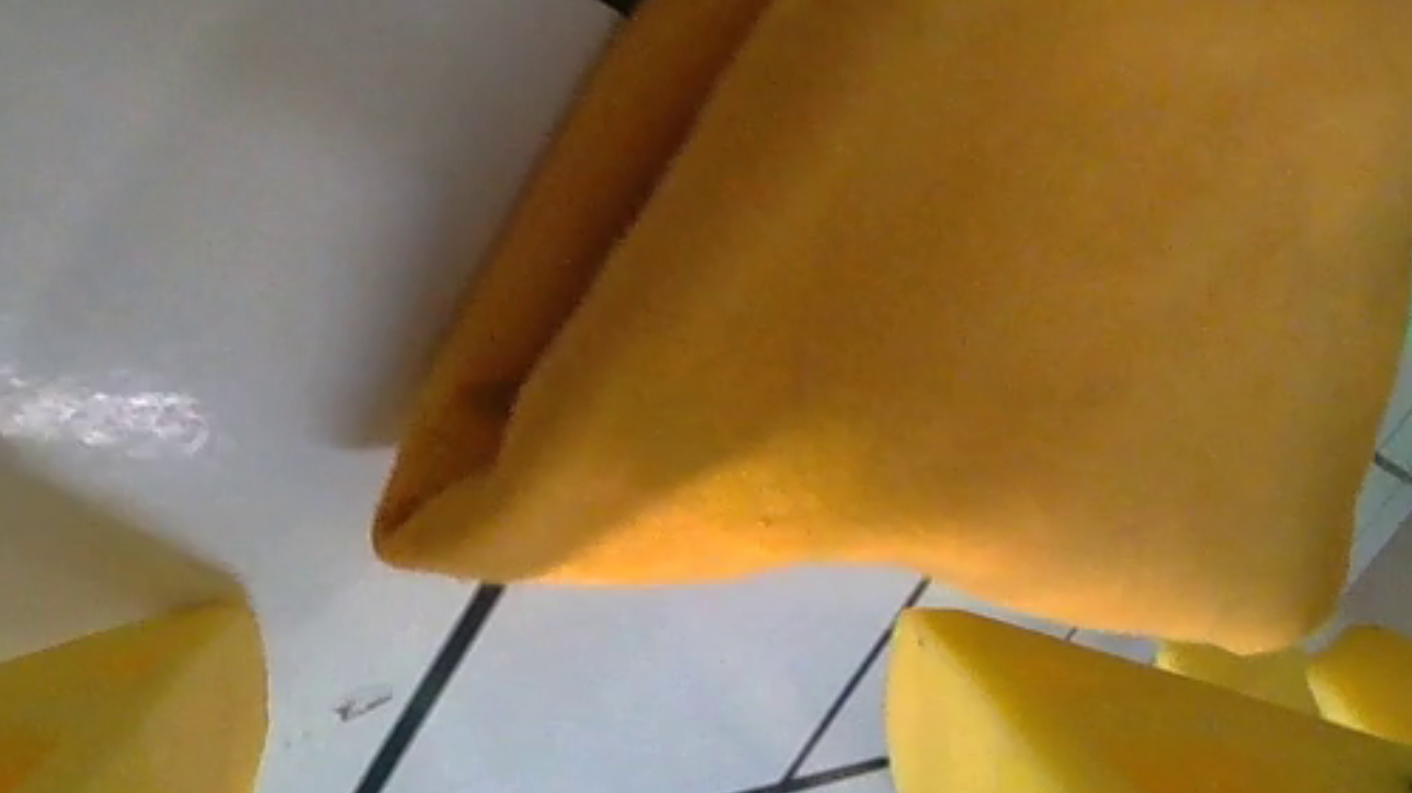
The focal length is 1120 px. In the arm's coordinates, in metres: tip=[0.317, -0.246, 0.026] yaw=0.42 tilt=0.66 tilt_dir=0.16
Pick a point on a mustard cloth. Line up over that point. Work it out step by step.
Mustard cloth: at (967, 229)
Going straight down, the gripper lands at: (472, 542)
Gap right in the picture ~ 0.046 m
Gap up in the picture ~ 0.024 m
Picture right, in the arm's axes = (cos(yaw), sin(yaw)) = (cos(0.42), sin(0.42)) = (0.913, 0.408)
Picture up, in the arm's axes = (-sin(yaw), cos(yaw)) = (-0.408, 0.913)
Move = gap right * picture right + gap up * picture up = 0.046 * (0.913, 0.408) + 0.024 * (-0.408, 0.913) = (0.032, 0.041) m
New position = tip + move = (0.317, -0.246) + (0.032, 0.041) = (0.349, -0.205) m
Length of the move = sqrt(0.032**2 + 0.041**2) = 0.052 m
Lined up before the move (within 0.02 m)? 0.052 >= 0.02, so no
